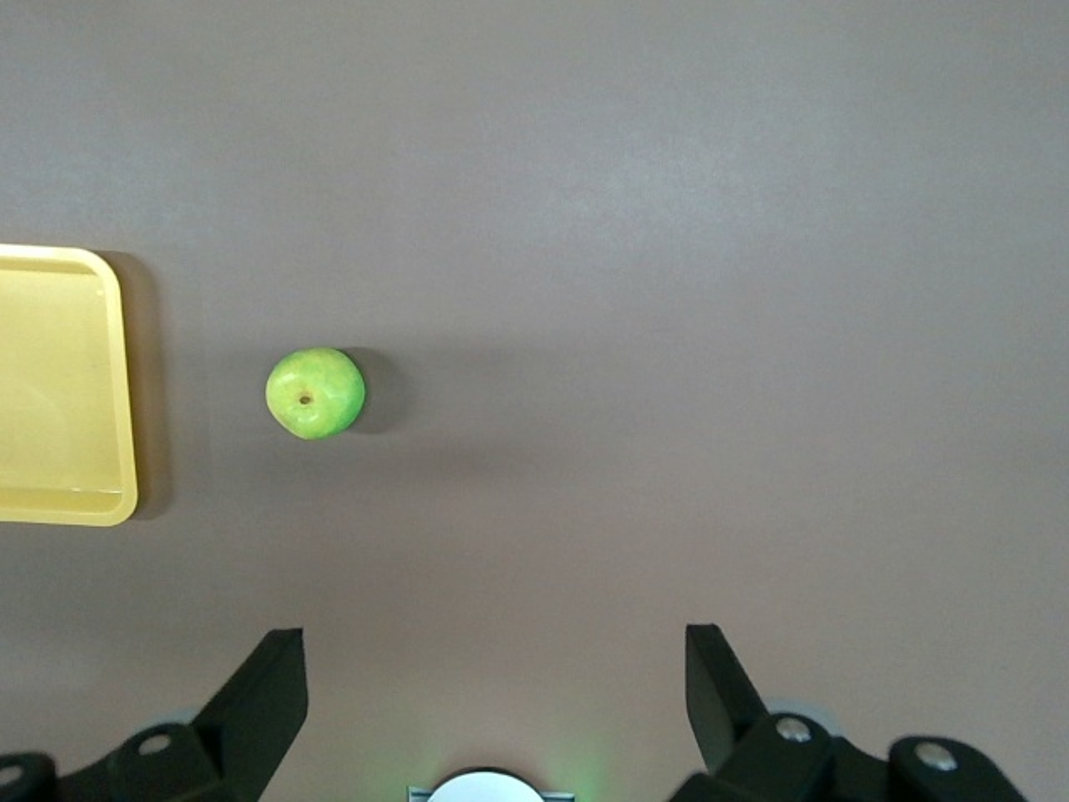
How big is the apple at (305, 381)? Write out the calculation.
Actual span ≈ 7.9 cm
Edge pixels: (282, 358), (348, 424)
Span in the image = √((348 − 282)² + (424 − 358)²) = 93 px
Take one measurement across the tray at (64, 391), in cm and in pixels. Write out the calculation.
Actual span ≈ 26.1 cm
Edge pixels: (68, 249), (68, 523)
Span in the image = 523 − 249 = 274 px
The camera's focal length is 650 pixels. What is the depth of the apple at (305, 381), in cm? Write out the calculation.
Distance = focal length × actual span / span in the image = 650 × 7.9 / 93 = 55.2 cm
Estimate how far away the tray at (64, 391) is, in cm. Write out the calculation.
Distance = focal length × actual span / span in the image = 650 × 26.1 / 274 = 61.9 cm
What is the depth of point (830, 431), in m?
0.612
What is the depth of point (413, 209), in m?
0.578
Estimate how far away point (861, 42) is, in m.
0.538
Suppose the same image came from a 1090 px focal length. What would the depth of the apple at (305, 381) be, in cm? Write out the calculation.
Distance = focal length × actual span / span in the image = 1090 × 7.9 / 93 = 92.6 cm
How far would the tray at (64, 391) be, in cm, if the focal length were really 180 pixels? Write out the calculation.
Distance = focal length × actual span / span in the image = 180 × 26.1 / 274 = 17.1 cm
